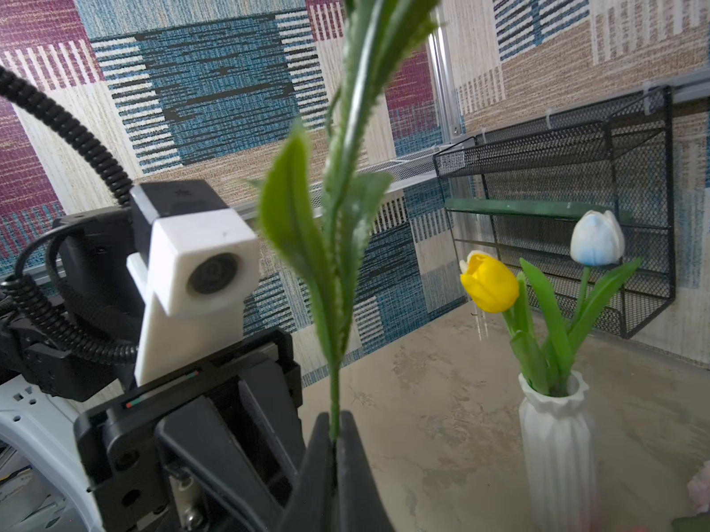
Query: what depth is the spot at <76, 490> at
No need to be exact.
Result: I'd say 30 centimetres.
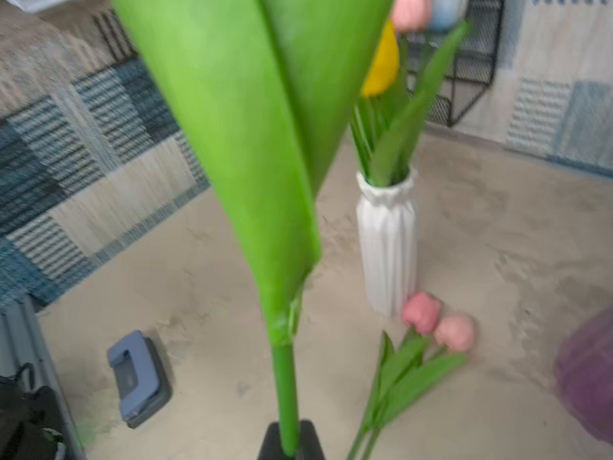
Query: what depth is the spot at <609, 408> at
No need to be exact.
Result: I'd say 30 centimetres.
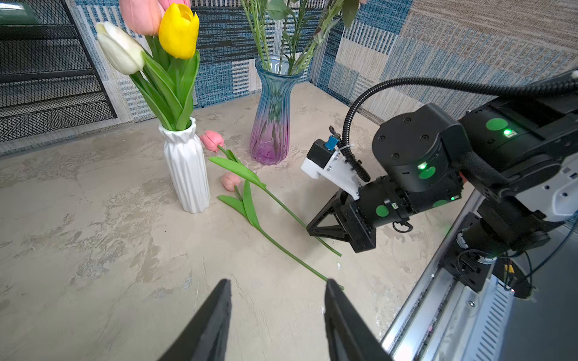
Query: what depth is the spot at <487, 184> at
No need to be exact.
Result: I'd say 20 centimetres.
